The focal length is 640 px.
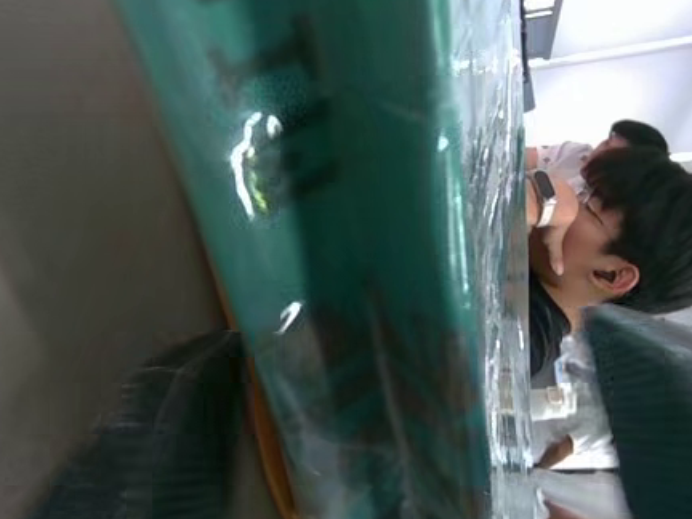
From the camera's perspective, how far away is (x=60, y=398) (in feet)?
0.269

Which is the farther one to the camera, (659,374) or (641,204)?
(641,204)

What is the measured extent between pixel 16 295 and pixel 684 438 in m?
0.083

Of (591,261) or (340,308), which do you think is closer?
(340,308)

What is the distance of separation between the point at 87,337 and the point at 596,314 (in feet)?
0.260

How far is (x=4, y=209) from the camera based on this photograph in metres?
0.080

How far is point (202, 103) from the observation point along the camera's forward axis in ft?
0.211

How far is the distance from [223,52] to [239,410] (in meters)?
0.053

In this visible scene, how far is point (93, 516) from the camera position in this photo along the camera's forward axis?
0.061m

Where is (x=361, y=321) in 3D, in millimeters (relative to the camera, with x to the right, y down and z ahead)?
(2, 7, 72)

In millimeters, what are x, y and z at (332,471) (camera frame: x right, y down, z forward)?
(-2, 29, 86)

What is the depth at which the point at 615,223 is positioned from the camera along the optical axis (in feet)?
2.993

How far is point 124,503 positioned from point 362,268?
3.5 cm

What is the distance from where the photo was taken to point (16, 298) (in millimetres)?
79

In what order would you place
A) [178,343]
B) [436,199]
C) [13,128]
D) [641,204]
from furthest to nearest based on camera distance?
[641,204] → [178,343] → [13,128] → [436,199]

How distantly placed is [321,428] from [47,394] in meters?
0.035

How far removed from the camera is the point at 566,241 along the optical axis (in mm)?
933

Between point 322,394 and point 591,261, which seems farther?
point 591,261

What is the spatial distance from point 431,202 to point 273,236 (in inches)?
0.68

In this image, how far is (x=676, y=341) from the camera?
0.082 m

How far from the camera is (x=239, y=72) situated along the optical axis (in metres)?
0.064

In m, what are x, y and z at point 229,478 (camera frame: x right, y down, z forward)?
(-0.017, 0.031, 0.089)

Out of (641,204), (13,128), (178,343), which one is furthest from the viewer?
(641,204)
